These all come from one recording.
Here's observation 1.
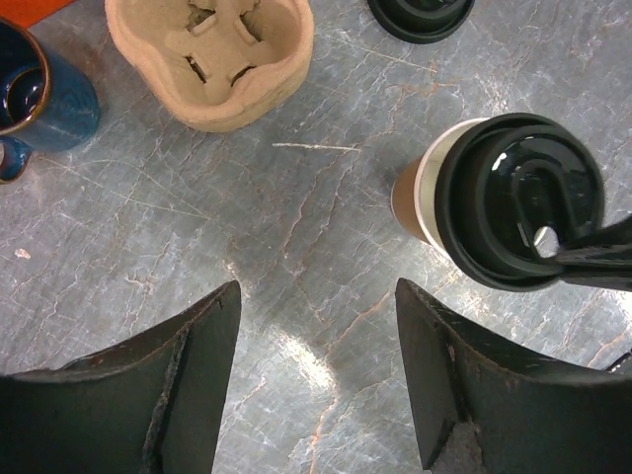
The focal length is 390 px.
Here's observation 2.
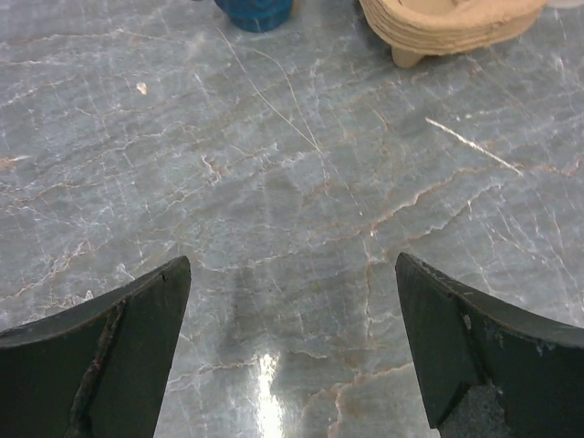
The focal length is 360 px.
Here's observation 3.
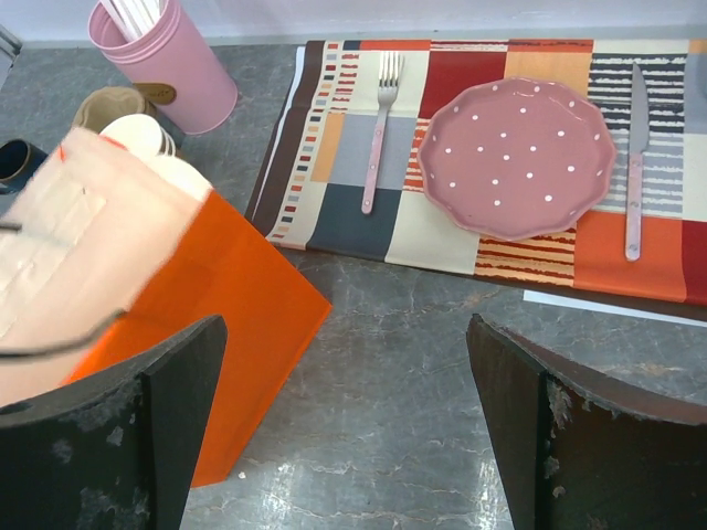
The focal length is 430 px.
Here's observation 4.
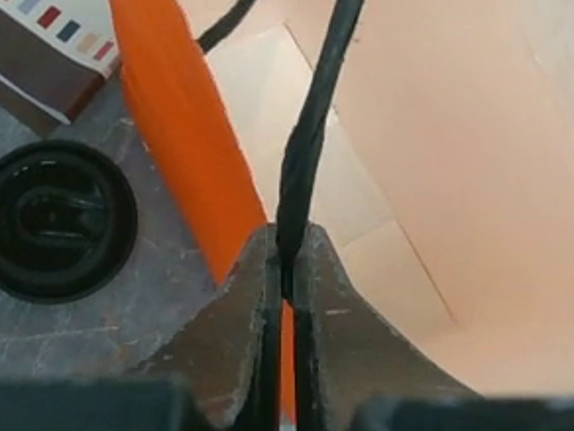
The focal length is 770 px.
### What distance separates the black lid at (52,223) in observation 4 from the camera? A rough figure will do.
About 413 millimeters.

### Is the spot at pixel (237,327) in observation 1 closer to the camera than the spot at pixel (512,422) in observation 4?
Nope.

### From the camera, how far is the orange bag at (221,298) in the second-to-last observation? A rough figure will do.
About 299 millimeters.

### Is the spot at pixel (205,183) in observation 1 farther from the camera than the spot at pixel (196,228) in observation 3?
Yep.

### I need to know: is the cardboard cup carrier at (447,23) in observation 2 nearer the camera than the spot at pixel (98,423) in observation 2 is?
Nope.

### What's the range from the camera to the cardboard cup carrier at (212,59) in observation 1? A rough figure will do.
About 260 millimeters.

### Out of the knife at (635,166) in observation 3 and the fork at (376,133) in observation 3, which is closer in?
The knife.

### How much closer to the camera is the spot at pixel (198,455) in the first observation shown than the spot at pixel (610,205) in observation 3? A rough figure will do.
330 millimeters.

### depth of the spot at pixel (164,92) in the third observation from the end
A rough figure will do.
About 256 millimeters.

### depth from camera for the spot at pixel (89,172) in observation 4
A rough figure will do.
About 418 millimeters.

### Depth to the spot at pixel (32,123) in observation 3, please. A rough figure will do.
About 695 millimeters.

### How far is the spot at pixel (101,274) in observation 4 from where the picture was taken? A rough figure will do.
About 420 millimeters.

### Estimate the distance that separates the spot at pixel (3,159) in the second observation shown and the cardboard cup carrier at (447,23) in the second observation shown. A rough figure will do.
About 299 millimeters.

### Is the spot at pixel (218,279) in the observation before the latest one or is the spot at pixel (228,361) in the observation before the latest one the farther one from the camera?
The spot at pixel (228,361) in the observation before the latest one.

